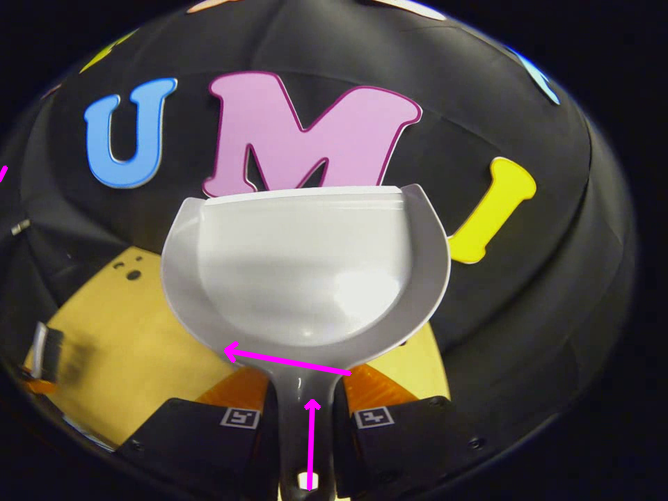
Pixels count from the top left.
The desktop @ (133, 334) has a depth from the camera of 28.8 centimetres.
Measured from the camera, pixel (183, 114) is 25.8 centimetres away.
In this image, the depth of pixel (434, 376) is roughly 39.1 centimetres.
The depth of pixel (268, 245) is 17.3 centimetres.
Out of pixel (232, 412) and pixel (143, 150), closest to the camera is pixel (232, 412).
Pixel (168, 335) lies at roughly 32.7 centimetres from the camera.
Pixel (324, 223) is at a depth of 17.9 centimetres.
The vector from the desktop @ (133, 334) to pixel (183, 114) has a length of 50.8 centimetres.
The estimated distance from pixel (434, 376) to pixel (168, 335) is 58.4 centimetres.
